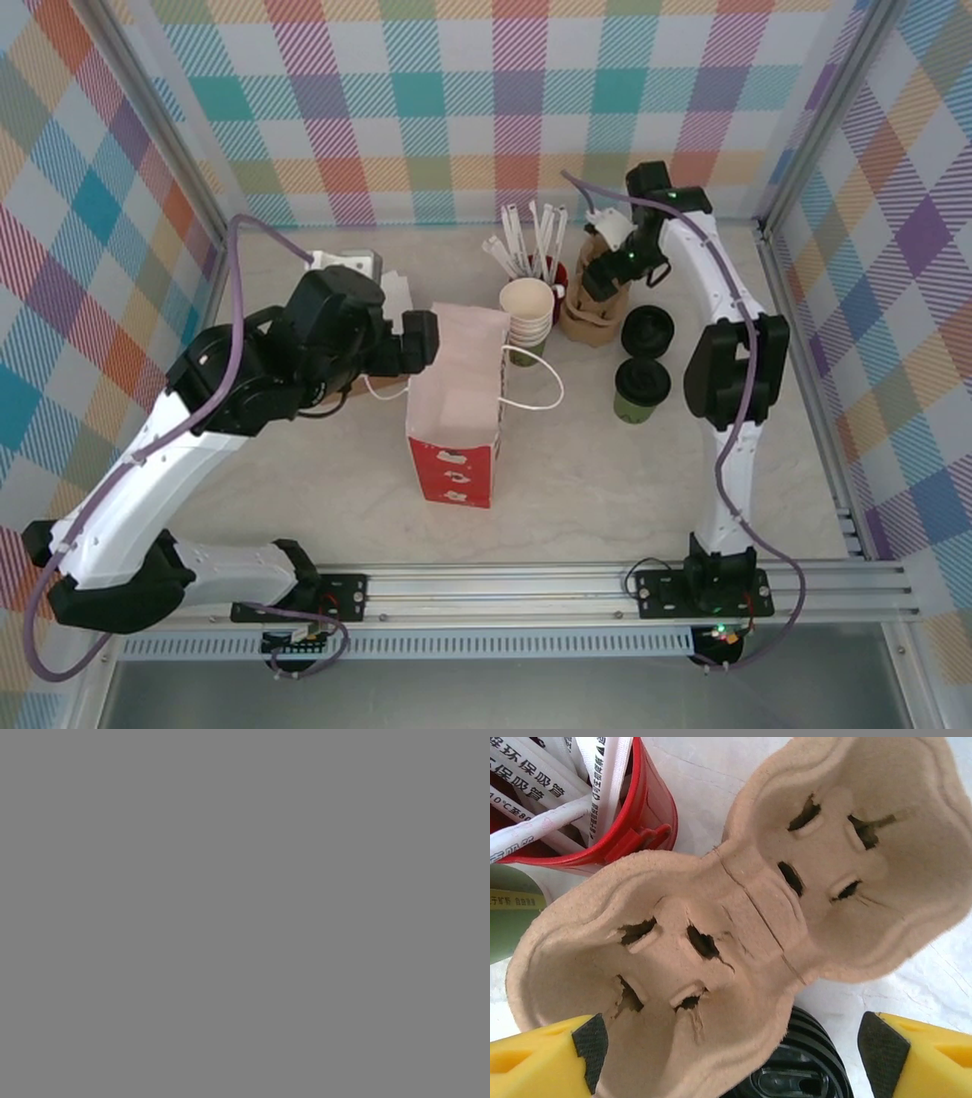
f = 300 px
Depth aside, aligning with the brown pulp cup carrier @ (x=738, y=910) needs a move of 0.3 centimeters to the right and 2.2 centimeters up.
The forward distance from the fingertips along the approach axis to the brown pulp cup carrier @ (x=738, y=910) is 4.2 centimeters.
